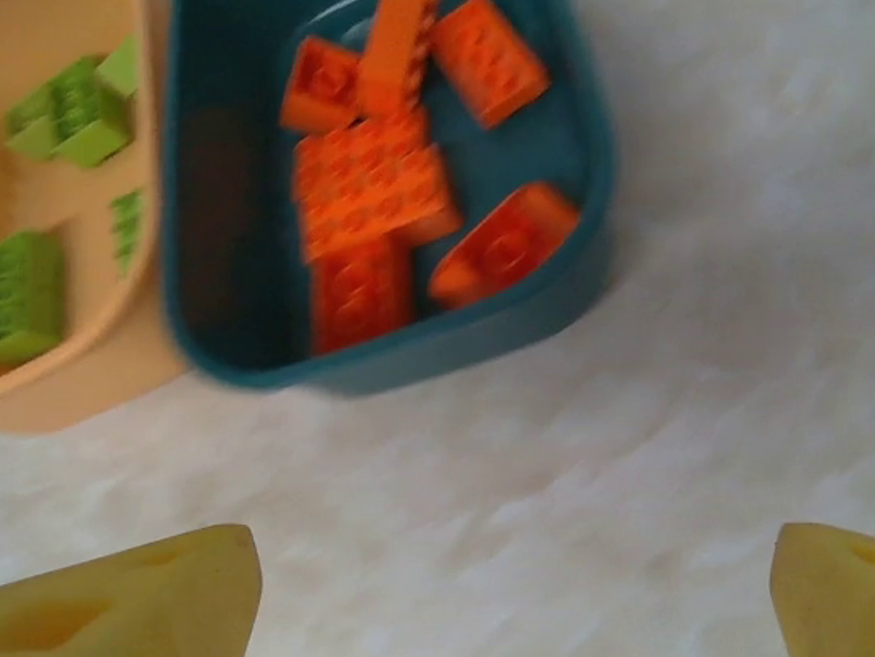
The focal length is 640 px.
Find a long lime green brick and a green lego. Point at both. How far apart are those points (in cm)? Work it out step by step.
Long lime green brick: pixel (29, 257), depth: about 32.2 cm
Green lego: pixel (94, 131), depth: about 34.1 cm
Gap across the image: about 7.3 cm
Depth gap = 34.1 - 32.2 = 1.9 cm
Straight-line distance = sqrt(gap across the image^2 + depth gap^2) = sqrt(7.3^2 + 1.9^2) = 7.5 cm
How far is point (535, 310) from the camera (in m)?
0.196
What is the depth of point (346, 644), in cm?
22.5
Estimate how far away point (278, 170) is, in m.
0.303
